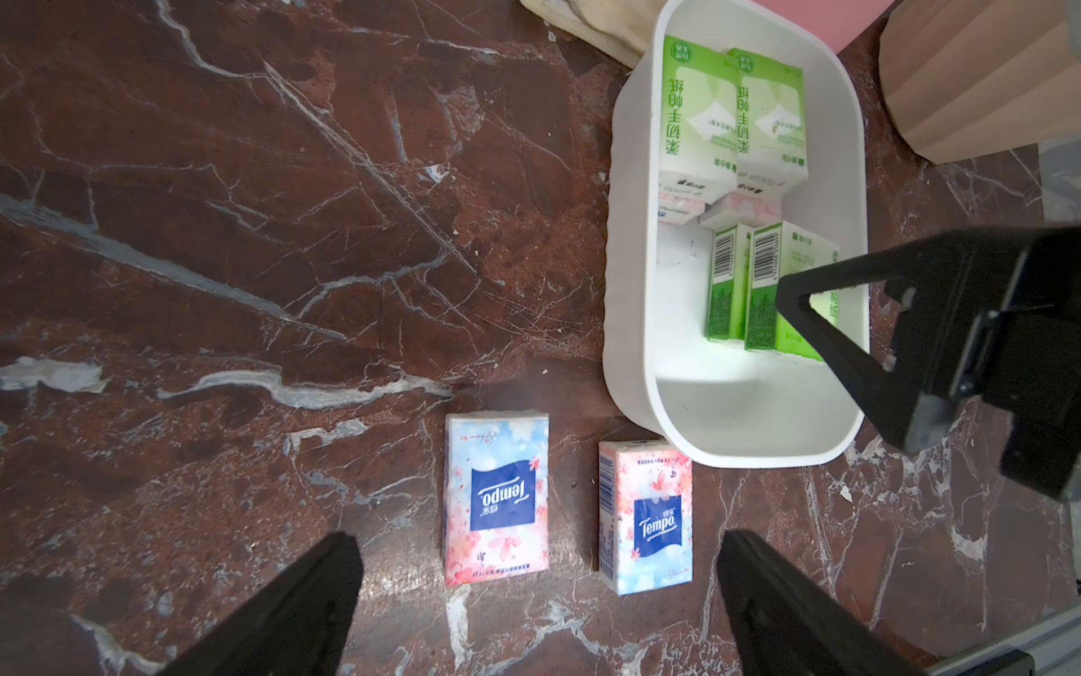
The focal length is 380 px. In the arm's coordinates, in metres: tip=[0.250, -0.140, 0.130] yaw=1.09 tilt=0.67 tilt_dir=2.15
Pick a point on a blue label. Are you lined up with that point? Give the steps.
Blue label: pixel (504, 489)
Spot straight below the gripper: (468, 470)
Gap right in the picture ≈ 0.018 m
Gap up in the picture ≈ -0.010 m
Picture right, in the arm's axes = (cos(yaw), sin(yaw)) = (cos(1.09), sin(1.09)) = (0.462, 0.887)
Picture up, in the arm's axes = (-sin(yaw), cos(yaw)) = (-0.887, 0.462)
Move = gap right * picture right + gap up * picture up = 0.018 * (0.462, 0.887) + (-0.010) * (-0.887, 0.462) = (0.017, 0.011) m
Target = tip + move = (0.250, -0.140) + (0.017, 0.011) = (0.267, -0.129) m
Length of the move = sqrt(0.017^2 + 0.011^2) = 0.02025 m
Lined up (within 0.02 m)? 0.02025 >= 0.02, so no
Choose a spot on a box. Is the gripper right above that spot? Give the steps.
Box: pixel (647, 547)
Spot straight below the gripper: (468, 470)
Gap right in the picture ≈ 0.102 m
Gap up in the picture ≈ -0.049 m
Picture right, in the arm's axes = (cos(yaw), sin(yaw)) = (cos(1.09), sin(1.09)) = (0.462, 0.887)
Picture up, in the arm's axes = (-sin(yaw), cos(yaw)) = (-0.887, 0.462)
Move = gap right * picture right + gap up * picture up = 0.102 * (0.462, 0.887) + (-0.049) * (-0.887, 0.462) = (0.091, 0.068) m
Target = tip + move = (0.250, -0.140) + (0.091, 0.068) = (0.341, -0.072) m
Length of the move = sqrt(0.091^2 + 0.068^2) = 0.114 m
Lined up (within 0.02 m)? 0.114 >= 0.02, so no
